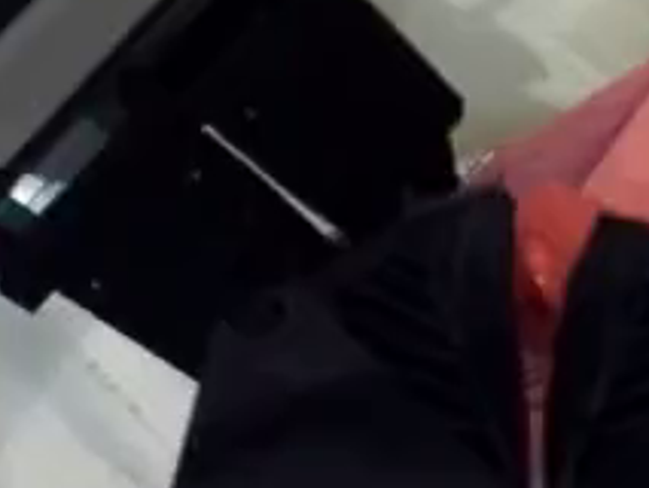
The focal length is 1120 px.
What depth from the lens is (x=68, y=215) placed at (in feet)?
0.702

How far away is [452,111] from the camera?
258 mm

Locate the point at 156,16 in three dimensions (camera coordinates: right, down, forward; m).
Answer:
(-0.029, -0.041, 0.206)

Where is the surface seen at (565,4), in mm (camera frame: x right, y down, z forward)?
(78, -78, 353)

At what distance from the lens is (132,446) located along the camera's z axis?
0.393 meters

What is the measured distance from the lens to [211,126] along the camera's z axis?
0.750 ft

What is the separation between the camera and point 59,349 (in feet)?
1.334

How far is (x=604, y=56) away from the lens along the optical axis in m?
0.347

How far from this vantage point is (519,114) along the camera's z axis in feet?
1.164

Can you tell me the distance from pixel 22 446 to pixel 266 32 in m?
0.231

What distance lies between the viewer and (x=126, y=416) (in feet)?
1.296

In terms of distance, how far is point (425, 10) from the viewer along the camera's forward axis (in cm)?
37.1

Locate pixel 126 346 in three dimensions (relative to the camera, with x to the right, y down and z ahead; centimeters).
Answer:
(-6.4, 3.3, 39.7)
